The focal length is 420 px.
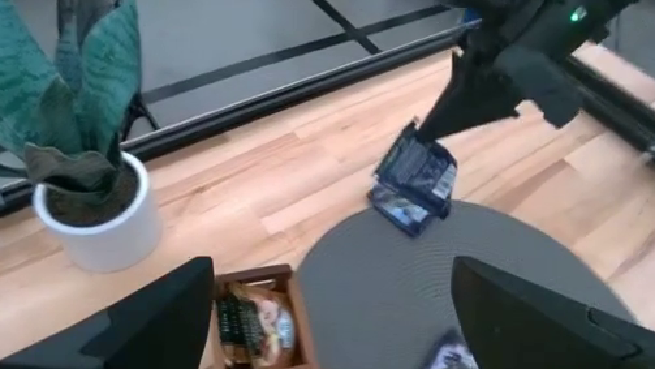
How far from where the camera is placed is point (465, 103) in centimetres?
35.1

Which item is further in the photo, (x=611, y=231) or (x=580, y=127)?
(x=580, y=127)

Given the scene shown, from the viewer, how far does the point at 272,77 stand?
1995 millimetres

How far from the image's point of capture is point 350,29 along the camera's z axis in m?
2.398

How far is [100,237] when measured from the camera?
0.342 m

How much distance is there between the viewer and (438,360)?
37.9 cm

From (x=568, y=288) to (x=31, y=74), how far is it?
533 millimetres

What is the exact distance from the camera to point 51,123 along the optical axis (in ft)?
0.867

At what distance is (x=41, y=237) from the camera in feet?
1.307

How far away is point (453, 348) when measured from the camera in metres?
0.386

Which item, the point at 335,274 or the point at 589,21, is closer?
the point at 589,21

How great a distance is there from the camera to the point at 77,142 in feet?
0.978

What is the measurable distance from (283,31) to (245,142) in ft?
6.310

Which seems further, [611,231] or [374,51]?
[374,51]

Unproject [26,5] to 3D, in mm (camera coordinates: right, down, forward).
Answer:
(-1398, -831, 1886)

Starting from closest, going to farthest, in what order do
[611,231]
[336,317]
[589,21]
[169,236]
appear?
[589,21] → [336,317] → [169,236] → [611,231]

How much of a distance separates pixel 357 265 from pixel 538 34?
256 mm

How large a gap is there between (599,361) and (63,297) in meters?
0.423

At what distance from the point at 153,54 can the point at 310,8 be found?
958 mm

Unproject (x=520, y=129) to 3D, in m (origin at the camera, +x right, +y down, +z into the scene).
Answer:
(0.271, -0.076, 0.618)

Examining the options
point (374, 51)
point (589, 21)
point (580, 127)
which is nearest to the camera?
point (589, 21)

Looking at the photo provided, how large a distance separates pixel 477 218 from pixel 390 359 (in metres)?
0.206

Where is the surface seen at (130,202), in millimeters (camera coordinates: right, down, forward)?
(-175, 16, 362)
